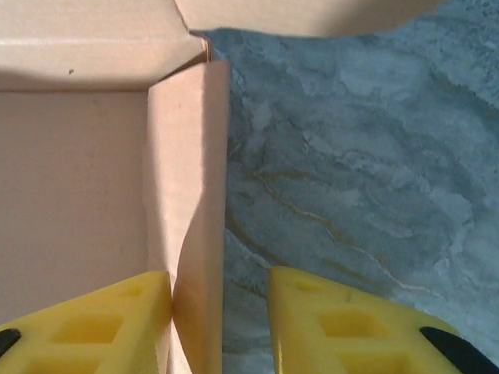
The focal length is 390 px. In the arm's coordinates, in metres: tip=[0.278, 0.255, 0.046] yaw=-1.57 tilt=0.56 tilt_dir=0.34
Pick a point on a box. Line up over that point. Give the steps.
Box: at (61, 99)
Spot straight below the gripper: (219, 288)
Error right in the image ≈ -0.058 m
Error up in the image ≈ 0.053 m
Image right, in the arm's axes = (cos(yaw), sin(yaw)) = (cos(-1.57), sin(-1.57)) = (0.001, -1.000)
Image up, in the arm's axes = (-sin(yaw), cos(yaw)) = (1.000, 0.001)
Move = error right × image right + error up × image up = -0.058 × (0.001, -1.000) + 0.053 × (1.000, 0.001) = (0.053, 0.058) m
Goal = tip + move = (0.278, 0.255) + (0.053, 0.058) = (0.331, 0.313) m
Distance to move = √(0.053² + 0.058²) = 0.079 m
Lined up before the move (within 0.02 m)? 0.079 ≥ 0.02, so no
